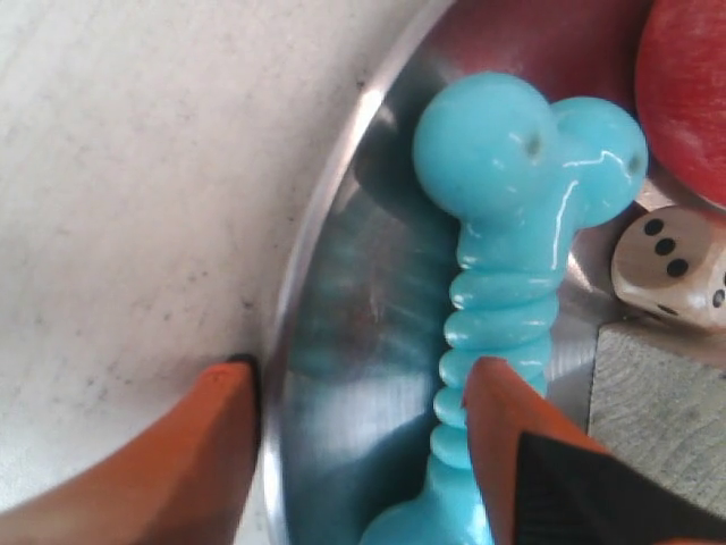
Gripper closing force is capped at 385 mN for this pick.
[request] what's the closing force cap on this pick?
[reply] 385 mN
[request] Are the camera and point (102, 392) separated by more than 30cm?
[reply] no
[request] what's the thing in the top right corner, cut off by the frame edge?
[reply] It's a shiny, rounded red object, only partly in view.
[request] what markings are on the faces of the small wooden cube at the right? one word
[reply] Dots
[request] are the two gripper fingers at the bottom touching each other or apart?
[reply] Apart, with a gap between them
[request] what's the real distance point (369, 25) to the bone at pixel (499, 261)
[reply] 5.7cm
